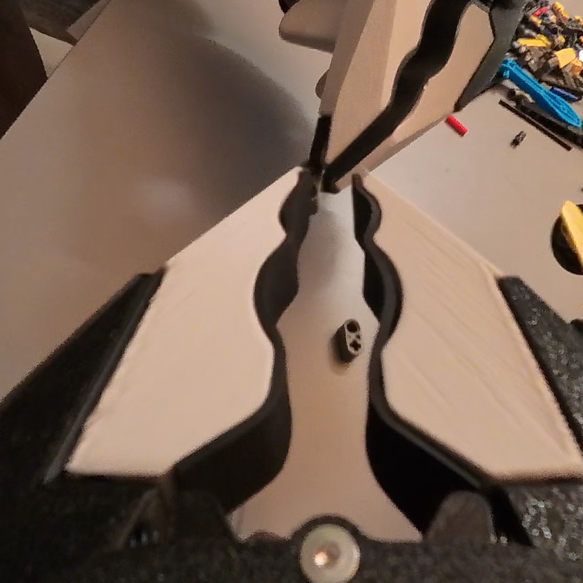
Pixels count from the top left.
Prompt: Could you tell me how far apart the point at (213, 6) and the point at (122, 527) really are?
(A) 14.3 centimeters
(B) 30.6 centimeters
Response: B

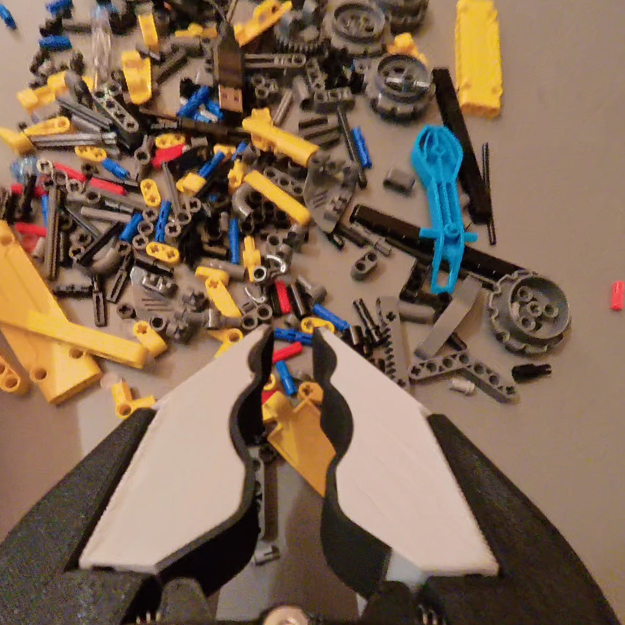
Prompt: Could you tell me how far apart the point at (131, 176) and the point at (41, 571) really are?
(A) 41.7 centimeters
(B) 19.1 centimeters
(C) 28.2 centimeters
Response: B

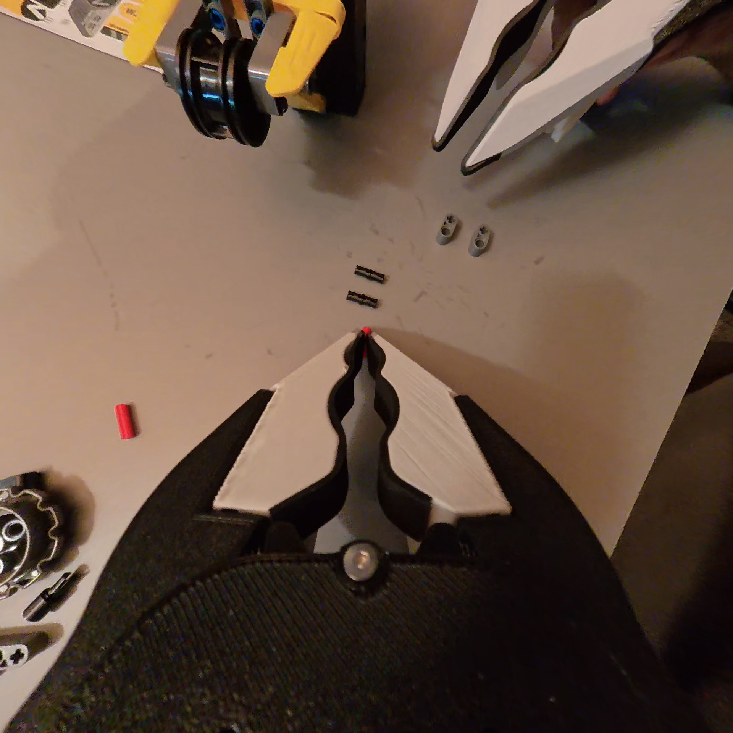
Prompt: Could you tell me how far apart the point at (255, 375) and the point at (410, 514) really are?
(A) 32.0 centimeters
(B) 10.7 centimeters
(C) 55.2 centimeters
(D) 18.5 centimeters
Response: B

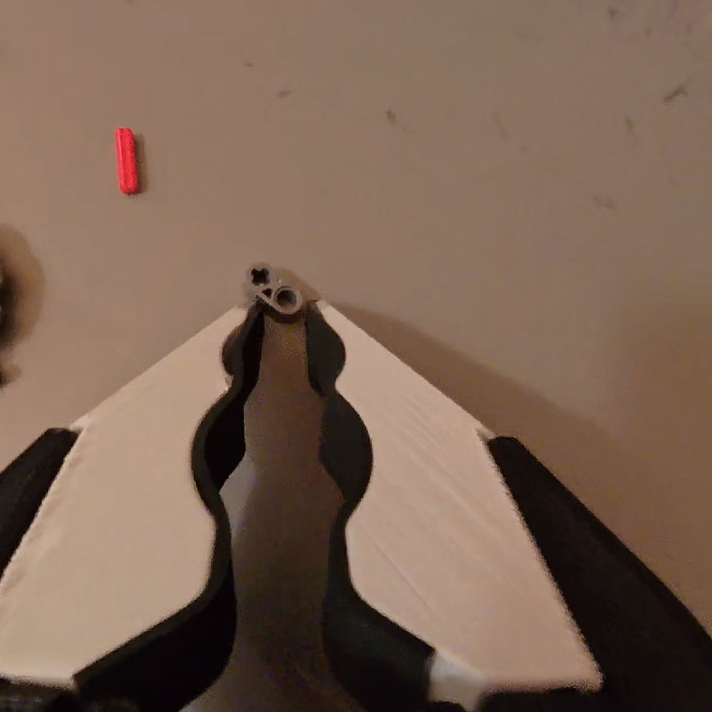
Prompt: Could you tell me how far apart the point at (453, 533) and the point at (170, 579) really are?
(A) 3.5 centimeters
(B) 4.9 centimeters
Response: A

